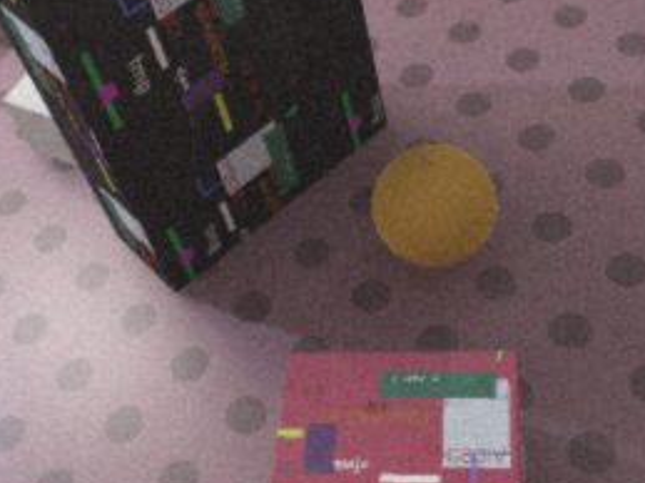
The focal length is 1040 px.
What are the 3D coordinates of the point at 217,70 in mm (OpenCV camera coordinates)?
(-50, -81, 491)

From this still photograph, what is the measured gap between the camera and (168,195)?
1.686 feet

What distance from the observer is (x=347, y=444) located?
418 mm

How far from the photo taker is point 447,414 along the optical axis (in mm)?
418

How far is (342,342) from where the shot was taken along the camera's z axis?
522 mm

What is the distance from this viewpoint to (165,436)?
0.508 meters

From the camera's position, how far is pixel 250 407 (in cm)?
51.0

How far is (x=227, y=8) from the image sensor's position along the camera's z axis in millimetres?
474

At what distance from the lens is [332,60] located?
0.542 m

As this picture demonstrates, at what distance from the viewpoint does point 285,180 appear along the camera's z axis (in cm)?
56.9
